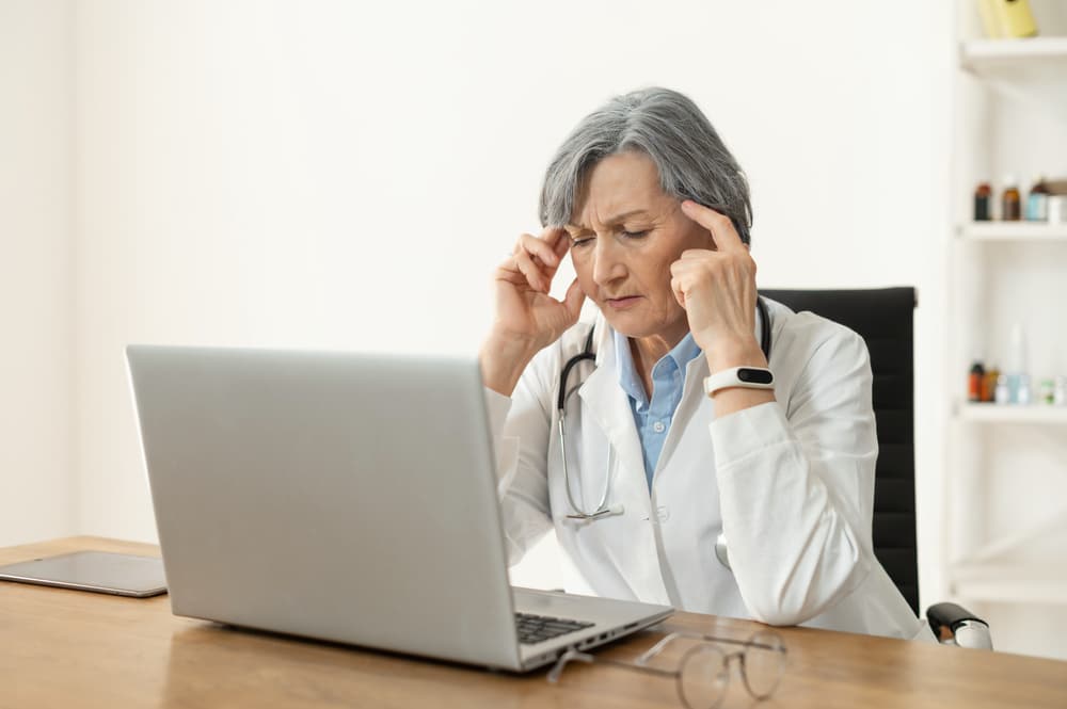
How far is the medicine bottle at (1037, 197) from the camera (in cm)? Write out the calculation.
Endpoints: (1040, 178), (1035, 221)
Physical size ≈ 9.9 cm
Size in pixels = √((1040 - 1035)² + (221 - 178)²) = 43 px
Focal length ≈ 1170 px
Depth = focal length · physical size / size in pixels = 1170 · 9.9 / 43 = 269.4 cm
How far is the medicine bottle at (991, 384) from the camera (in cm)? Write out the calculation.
Endpoints: (993, 366), (986, 402)
Physical size ≈ 8.6 cm
Size in pixels = √((993 - 986)² + (402 - 366)²) = 37 px
Depth = focal length · physical size / size in pixels = 1170 · 8.6 / 37 = 271.9 cm
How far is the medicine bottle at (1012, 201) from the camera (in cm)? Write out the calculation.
Endpoints: (1010, 176), (1010, 221)
Physical size ≈ 10.3 cm
Size in pixels = 221 - 176 = 45 px
Depth = focal length · physical size / size in pixels = 1170 · 10.3 / 45 = 267.8 cm
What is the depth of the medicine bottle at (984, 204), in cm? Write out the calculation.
Endpoints: (983, 181), (982, 222)
Physical size ≈ 9.2 cm
Size in pixels = √((983 - 982)² + (222 - 181)²) = 41 px
Depth = focal length · physical size / size in pixels = 1170 · 9.2 / 41 = 262.5 cm
